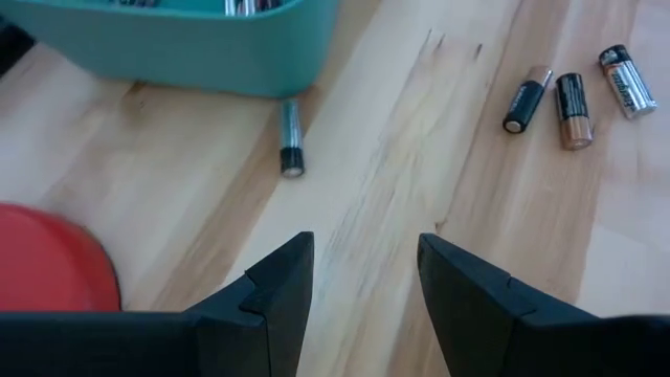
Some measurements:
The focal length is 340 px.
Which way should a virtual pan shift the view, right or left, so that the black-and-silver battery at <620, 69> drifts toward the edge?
Left
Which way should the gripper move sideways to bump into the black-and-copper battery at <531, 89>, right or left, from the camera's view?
Right
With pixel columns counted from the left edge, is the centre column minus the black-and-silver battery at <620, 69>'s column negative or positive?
Negative
